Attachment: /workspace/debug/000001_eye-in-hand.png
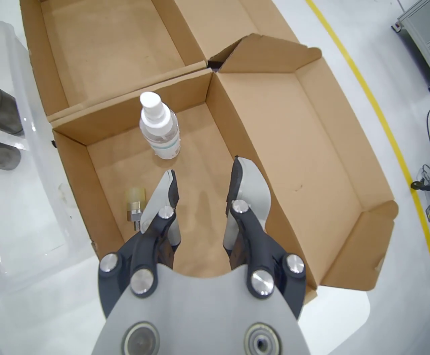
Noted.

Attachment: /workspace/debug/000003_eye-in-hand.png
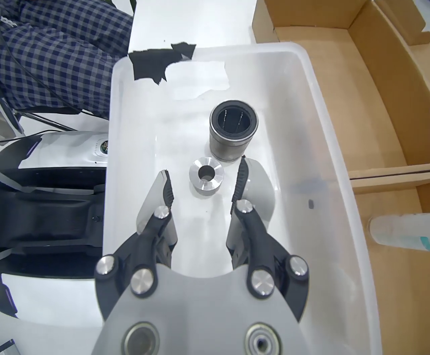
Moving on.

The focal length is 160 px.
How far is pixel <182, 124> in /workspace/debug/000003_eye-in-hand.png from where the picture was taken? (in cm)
24.0 cm
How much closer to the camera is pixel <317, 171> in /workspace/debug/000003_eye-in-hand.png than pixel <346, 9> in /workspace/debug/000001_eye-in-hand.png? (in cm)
112.0 cm
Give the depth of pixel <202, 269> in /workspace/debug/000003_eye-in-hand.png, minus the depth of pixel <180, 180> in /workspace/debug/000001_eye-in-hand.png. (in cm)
-5.7 cm
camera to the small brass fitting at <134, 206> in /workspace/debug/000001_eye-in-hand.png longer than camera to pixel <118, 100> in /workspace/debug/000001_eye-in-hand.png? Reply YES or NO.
YES
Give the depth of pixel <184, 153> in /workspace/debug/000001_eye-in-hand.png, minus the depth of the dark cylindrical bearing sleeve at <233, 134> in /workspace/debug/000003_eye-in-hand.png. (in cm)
9.4 cm
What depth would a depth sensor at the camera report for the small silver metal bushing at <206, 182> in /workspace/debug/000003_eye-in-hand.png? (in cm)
17.2 cm
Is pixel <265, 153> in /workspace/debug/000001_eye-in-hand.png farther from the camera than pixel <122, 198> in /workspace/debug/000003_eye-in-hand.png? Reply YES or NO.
YES
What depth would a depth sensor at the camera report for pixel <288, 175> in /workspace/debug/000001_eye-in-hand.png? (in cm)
21.9 cm
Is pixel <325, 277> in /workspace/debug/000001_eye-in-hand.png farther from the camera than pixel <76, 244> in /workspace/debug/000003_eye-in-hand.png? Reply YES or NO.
NO
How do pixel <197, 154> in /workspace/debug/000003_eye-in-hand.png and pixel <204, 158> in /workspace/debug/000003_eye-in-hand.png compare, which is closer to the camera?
pixel <204, 158> in /workspace/debug/000003_eye-in-hand.png
